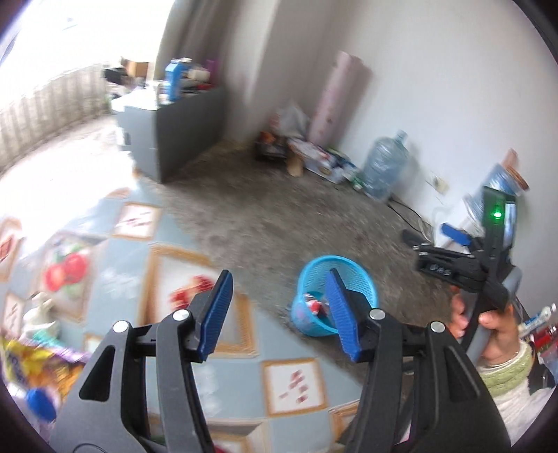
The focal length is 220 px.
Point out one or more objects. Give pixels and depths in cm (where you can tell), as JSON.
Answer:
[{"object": "basket", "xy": [354, 280], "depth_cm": 67.9}, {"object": "yellow snack packet", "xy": [31, 362]}]

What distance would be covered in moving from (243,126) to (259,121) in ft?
0.422

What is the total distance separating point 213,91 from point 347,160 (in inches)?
41.77

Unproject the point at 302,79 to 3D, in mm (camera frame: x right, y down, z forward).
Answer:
(165, -1069, 1334)

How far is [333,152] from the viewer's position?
152.0cm

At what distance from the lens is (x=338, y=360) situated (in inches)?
24.91

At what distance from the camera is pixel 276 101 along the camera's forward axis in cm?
129.1

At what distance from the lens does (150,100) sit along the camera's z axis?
0.725 meters

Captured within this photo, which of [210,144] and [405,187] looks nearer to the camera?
[210,144]

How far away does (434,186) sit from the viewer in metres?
1.244

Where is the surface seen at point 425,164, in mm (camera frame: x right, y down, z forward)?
(1020, -410, 1224)

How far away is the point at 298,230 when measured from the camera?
0.995 metres

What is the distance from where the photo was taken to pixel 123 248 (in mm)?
228

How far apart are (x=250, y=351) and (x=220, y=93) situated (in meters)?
1.260

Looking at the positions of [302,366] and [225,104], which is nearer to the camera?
[302,366]

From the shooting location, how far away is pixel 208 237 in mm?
846

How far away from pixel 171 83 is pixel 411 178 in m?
1.594

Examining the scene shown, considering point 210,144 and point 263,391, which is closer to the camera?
point 263,391
